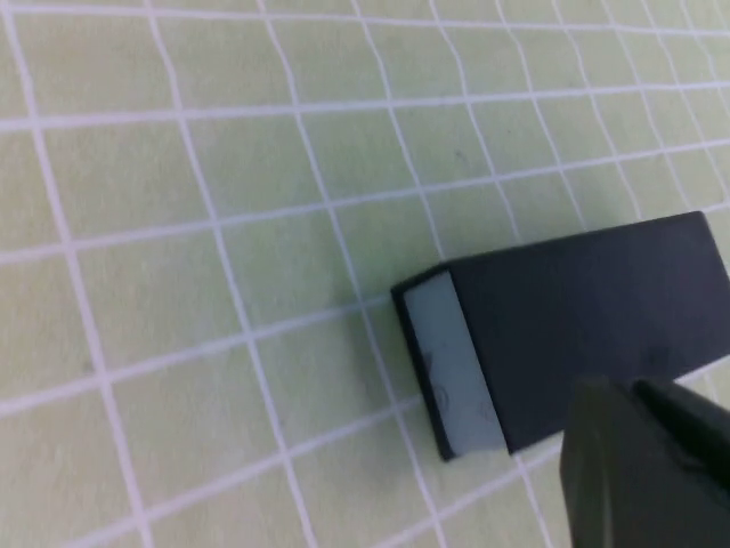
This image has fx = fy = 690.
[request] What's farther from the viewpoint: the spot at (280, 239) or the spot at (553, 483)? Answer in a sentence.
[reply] The more distant is the spot at (553, 483).
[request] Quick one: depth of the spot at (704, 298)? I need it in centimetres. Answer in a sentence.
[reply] It's roughly 31.7 cm from the lens.
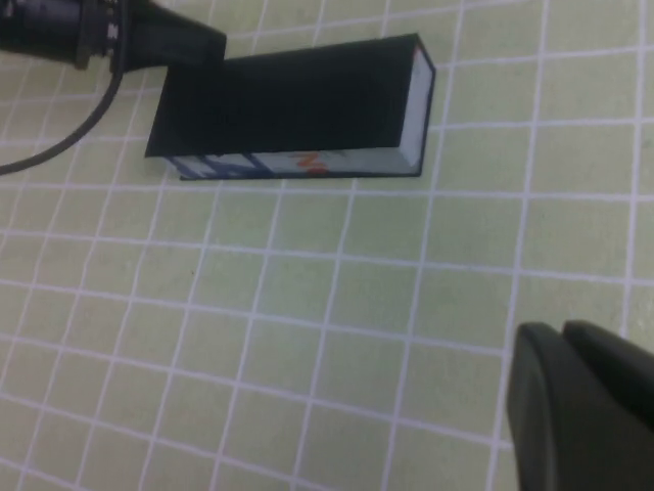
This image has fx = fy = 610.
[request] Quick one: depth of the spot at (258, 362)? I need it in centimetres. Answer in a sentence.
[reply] It's roughly 34.3 cm from the lens.
